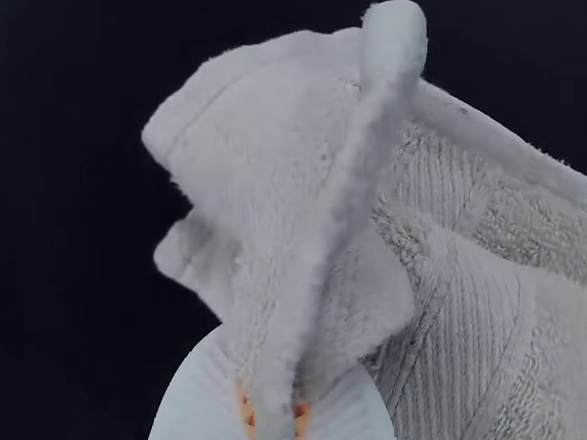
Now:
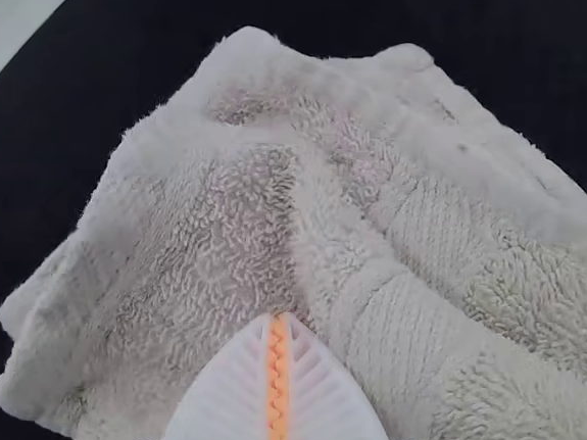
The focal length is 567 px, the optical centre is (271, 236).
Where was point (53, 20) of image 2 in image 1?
[2, 8]
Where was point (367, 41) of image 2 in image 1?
[315, 23]
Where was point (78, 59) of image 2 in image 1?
[42, 43]
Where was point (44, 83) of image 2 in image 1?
[9, 66]
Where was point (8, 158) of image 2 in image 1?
out of view
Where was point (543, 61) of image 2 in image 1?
[454, 36]
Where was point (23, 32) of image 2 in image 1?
out of view
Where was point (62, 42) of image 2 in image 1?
[19, 28]
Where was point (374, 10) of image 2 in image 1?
out of view
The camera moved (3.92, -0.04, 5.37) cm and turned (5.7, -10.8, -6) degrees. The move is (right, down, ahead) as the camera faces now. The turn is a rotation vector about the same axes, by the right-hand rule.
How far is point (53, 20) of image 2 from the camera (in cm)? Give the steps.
Match in image 1: (2, 8)
Lens distortion: too large to triangulate
Depth ≈ 36.3 cm
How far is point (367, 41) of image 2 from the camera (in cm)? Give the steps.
Match in image 1: (315, 23)
Lens distortion: too large to triangulate
Depth ≈ 17.4 cm
